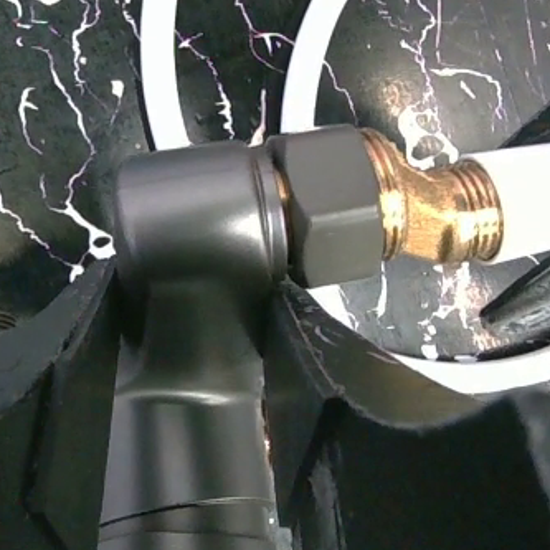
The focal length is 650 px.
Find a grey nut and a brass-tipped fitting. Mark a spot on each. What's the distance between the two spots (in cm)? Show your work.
Grey nut: pixel (326, 167), depth ≈ 10.7 cm
Brass-tipped fitting: pixel (440, 212), depth ≈ 11.4 cm
Gap in the image plane ≈ 2.3 cm
Depth gap = 11.4 - 10.7 = 0.7 cm
Total distance = sqrt(gap in the image plane^2 + depth gap^2) = sqrt(2.3^2 + 0.7^2) = 2.4 cm
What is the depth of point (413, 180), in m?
0.112
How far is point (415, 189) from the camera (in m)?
0.111
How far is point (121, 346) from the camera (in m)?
0.134
